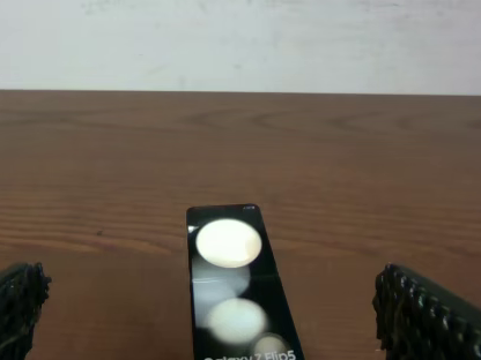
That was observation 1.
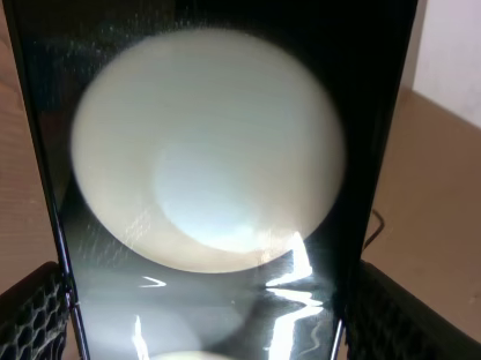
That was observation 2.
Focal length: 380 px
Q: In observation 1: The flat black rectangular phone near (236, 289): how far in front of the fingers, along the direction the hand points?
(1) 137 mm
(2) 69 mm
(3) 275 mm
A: (1)
